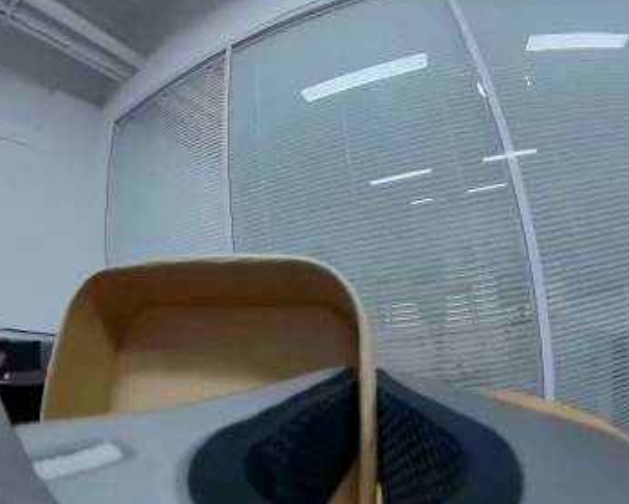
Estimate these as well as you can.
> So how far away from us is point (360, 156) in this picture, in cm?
94.3 centimeters
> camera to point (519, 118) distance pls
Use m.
0.695 meters
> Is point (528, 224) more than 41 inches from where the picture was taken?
no
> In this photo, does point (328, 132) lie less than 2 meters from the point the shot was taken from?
yes
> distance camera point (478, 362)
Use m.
0.754 meters
